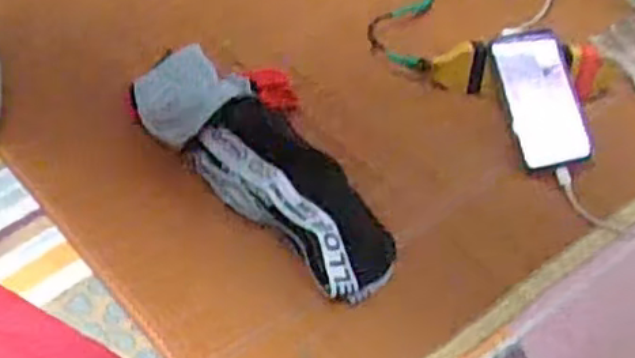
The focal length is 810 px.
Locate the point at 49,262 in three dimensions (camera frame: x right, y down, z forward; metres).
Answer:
(-0.289, 0.089, 0.837)

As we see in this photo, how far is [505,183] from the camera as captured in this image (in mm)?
992

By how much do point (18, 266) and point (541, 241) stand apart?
58.3 centimetres

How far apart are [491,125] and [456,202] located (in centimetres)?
15.0

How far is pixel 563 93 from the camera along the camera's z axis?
1071 millimetres

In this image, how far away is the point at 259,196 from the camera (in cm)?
91.4

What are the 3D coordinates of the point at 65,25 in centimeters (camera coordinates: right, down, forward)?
(-47.0, -28.9, 148.0)

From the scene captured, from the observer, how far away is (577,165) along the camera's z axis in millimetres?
1030

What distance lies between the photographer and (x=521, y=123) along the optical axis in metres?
1.047

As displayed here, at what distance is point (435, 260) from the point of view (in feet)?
2.938

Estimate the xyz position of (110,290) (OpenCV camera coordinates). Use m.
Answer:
(-0.213, 0.115, 0.810)

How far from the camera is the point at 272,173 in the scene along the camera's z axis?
0.926 m

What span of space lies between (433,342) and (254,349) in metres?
0.187

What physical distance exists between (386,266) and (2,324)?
45.5 centimetres

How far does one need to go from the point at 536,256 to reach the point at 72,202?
537 millimetres

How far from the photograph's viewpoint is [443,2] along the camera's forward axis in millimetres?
1260

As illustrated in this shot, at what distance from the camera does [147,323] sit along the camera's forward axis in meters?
0.787
